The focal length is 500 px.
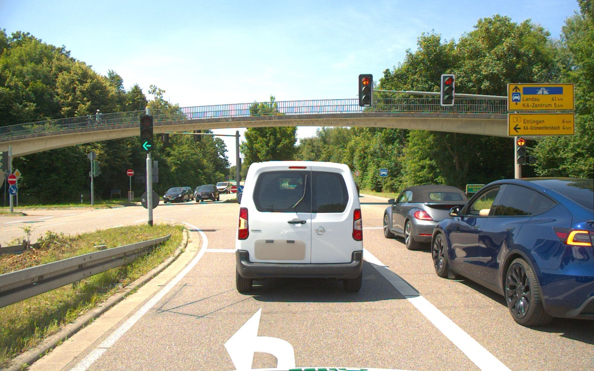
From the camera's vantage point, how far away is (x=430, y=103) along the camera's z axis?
38959 mm

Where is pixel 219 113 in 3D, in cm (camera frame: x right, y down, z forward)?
(-637, -509, 3879)

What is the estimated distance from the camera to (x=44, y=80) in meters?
57.3

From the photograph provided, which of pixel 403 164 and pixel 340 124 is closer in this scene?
pixel 340 124

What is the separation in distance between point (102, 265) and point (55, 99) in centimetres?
5592

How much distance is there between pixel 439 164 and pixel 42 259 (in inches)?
1464

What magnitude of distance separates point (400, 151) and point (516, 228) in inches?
2056

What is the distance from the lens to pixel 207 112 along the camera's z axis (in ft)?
138

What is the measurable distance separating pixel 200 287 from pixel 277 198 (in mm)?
1712

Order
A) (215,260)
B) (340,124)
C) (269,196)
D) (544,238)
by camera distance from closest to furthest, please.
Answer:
1. (544,238)
2. (269,196)
3. (215,260)
4. (340,124)

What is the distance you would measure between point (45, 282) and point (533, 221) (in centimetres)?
559

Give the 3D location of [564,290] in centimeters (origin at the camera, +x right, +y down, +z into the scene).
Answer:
(259, 102, 492)

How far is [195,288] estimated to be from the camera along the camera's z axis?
23.6 feet

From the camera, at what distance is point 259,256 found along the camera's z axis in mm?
6589

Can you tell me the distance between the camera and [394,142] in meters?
59.0

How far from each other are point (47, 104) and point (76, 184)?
963cm

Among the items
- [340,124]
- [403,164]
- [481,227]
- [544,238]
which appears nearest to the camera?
[544,238]

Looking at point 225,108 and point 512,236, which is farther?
point 225,108

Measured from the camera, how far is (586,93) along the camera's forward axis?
25576 mm

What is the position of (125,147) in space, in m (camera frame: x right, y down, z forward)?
(-23.57, -4.43, 66.74)

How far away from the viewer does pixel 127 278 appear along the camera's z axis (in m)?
7.78

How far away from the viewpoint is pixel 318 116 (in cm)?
3649

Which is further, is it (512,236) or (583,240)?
(512,236)
